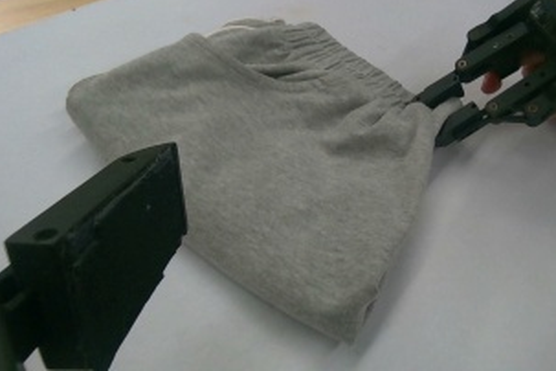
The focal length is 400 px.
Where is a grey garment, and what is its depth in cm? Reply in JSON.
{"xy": [296, 127], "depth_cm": 26.3}
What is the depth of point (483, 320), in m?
0.205
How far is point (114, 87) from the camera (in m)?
0.239
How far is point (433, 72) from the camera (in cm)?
35.3
